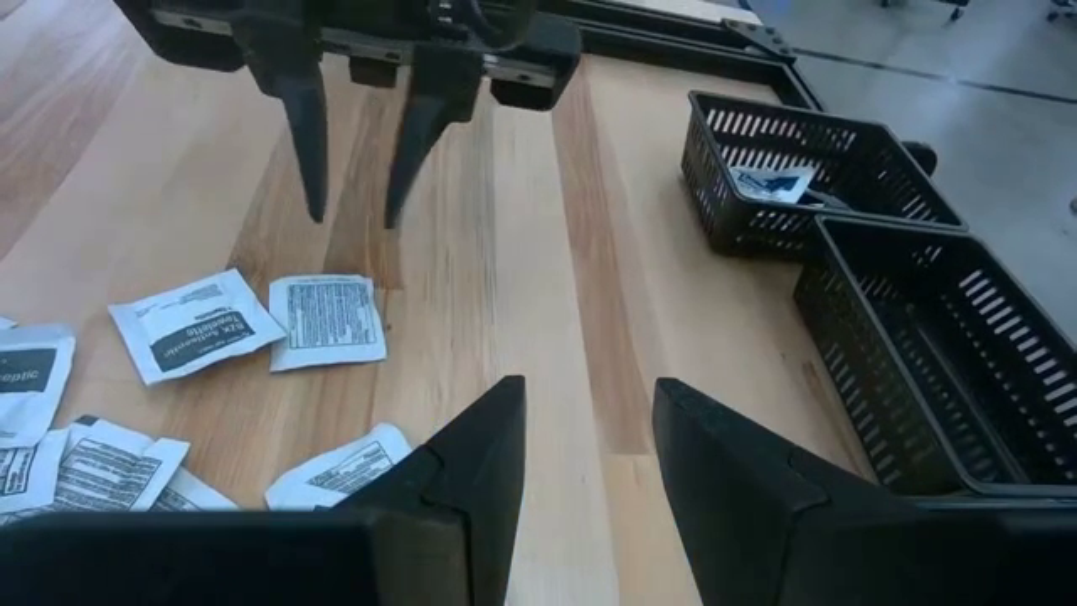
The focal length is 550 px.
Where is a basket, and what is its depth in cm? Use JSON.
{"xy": [746, 133], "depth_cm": 38.1}
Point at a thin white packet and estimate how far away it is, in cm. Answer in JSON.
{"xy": [36, 345], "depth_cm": 21.1}
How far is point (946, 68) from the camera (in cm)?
334.9
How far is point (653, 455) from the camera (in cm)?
24.4
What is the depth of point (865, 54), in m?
3.214
